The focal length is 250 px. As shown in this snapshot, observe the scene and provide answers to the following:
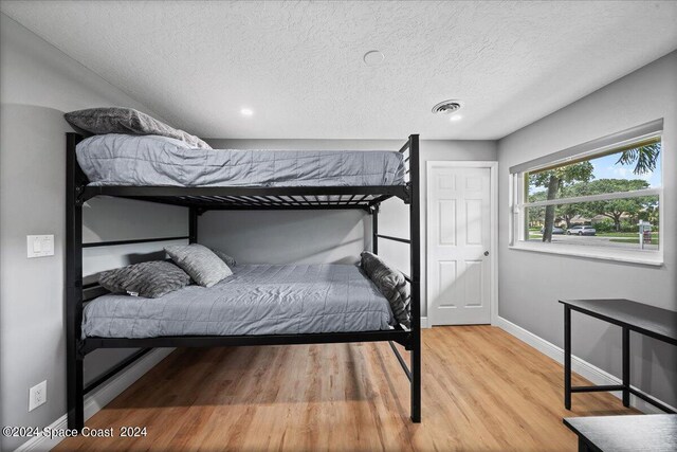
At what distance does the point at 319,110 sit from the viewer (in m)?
2.26

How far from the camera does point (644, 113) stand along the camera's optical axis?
1.68 metres

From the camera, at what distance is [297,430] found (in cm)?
151

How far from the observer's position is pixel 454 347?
2541mm

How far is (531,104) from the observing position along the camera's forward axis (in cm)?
217

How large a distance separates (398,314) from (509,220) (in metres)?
2.15

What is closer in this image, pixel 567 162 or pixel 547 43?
pixel 547 43

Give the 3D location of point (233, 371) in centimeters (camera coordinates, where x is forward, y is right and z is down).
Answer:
(214, -89, 122)

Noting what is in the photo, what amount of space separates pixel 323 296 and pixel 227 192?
0.85 m

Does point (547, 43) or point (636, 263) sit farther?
point (636, 263)

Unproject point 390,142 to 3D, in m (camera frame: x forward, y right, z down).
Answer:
(3.09, 0.64, -1.02)

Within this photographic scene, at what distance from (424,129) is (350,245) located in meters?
1.52

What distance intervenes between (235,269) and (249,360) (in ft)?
2.83

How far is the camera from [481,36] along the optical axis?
1.39 metres

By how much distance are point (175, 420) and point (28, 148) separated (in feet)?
5.69

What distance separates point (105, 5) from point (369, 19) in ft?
4.11

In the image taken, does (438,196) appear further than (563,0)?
Yes

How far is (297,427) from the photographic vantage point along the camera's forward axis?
5.02 ft

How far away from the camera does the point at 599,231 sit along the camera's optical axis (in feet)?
6.82

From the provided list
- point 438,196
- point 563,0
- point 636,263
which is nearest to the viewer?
point 563,0

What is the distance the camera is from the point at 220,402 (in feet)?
5.74

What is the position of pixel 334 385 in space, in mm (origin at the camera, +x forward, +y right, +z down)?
(1918, -28, 1204)

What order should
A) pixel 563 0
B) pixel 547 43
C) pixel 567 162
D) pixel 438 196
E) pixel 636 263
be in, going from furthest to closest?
pixel 438 196 → pixel 567 162 → pixel 636 263 → pixel 547 43 → pixel 563 0
